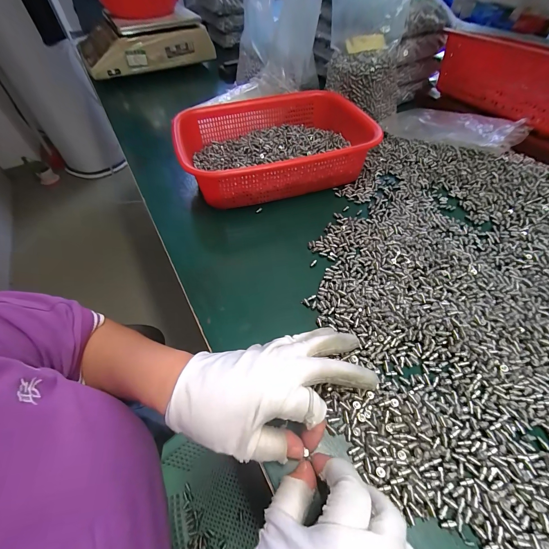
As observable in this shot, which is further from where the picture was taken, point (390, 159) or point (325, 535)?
point (390, 159)

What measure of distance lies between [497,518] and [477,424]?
0.06 metres

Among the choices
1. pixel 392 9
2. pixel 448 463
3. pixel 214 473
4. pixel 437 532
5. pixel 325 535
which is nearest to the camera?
pixel 325 535

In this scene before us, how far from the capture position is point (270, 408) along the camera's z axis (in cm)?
19.2

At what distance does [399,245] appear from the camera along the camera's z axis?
1.139 ft

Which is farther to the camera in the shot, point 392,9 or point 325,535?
point 392,9

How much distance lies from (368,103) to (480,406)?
488 mm

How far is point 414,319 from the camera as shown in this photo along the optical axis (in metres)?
0.27

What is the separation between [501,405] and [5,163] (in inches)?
115.71

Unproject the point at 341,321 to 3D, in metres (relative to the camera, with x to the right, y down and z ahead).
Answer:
(0.069, 0.048, 0.284)

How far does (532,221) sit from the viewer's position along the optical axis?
356 mm

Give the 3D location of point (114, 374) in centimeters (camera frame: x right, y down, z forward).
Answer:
(-14.2, 8.9, 24.4)

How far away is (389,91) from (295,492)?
59.2 centimetres

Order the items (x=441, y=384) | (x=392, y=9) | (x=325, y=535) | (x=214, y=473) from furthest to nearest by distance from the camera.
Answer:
1. (x=392, y=9)
2. (x=214, y=473)
3. (x=441, y=384)
4. (x=325, y=535)

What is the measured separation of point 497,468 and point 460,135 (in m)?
0.44

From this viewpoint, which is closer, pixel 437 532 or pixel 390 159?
pixel 437 532

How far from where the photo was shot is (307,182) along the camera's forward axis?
39.9 centimetres

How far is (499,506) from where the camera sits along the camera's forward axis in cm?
19.0

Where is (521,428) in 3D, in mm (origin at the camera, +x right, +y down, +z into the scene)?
(197, 123, 221)

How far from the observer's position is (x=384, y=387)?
0.24 meters

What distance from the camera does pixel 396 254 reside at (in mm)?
331

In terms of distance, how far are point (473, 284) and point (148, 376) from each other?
340mm

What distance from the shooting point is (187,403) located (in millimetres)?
198
